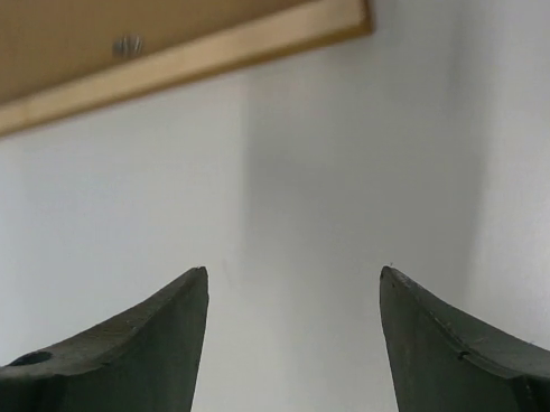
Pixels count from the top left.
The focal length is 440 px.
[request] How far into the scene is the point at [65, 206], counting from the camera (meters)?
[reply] ~0.318 m.
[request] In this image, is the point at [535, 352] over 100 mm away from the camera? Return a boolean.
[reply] False
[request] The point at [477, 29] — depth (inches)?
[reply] ~7.2 in.
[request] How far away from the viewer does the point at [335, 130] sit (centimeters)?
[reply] ~21.7 cm.
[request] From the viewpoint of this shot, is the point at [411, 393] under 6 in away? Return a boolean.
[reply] True
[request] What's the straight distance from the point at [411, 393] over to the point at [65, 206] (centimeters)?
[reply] ~28.4 cm.
